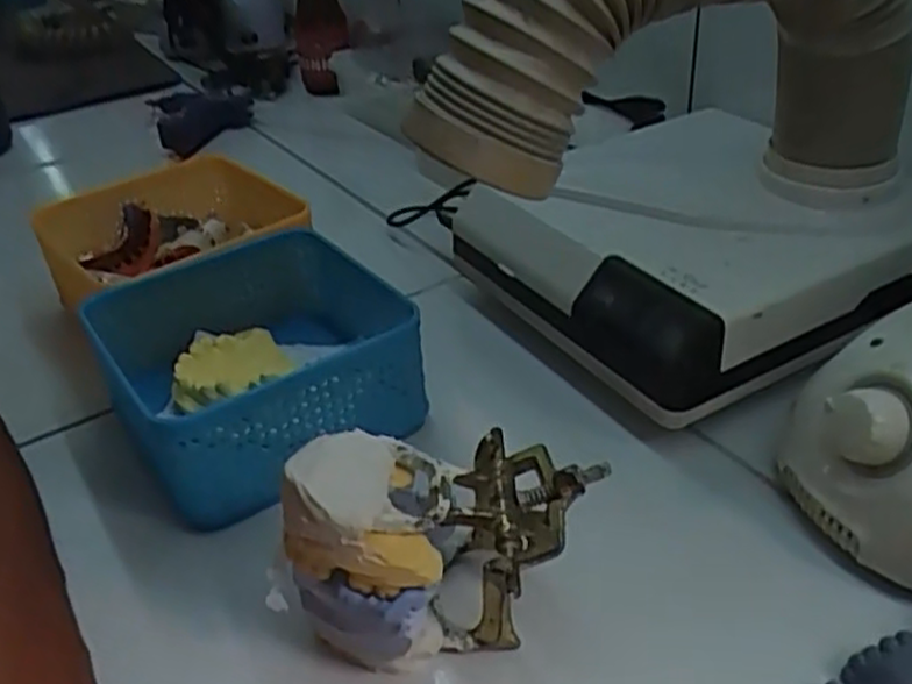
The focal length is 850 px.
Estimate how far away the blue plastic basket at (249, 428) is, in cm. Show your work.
Edge pixels: (122, 420), (418, 308)
Physical span ≈ 15.9 cm
Span in pixels = √((418 - 122)² + (420 - 308)²) = 316 px
Distance = focal length × physical span / span in pixels = 850 × 15.9 / 316 = 42.8 cm
